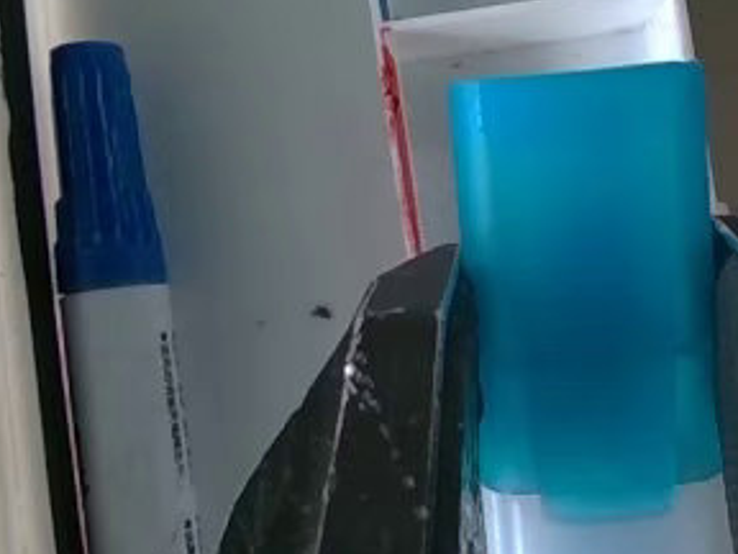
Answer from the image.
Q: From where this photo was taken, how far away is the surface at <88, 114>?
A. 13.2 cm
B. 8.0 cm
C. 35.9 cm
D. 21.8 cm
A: A.
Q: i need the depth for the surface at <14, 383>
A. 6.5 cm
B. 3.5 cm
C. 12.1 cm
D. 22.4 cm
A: C.
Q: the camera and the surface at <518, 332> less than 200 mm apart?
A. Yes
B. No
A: A.
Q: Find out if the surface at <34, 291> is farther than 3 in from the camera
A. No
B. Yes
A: B.
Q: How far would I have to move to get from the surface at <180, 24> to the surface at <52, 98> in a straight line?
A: 1.9 cm.
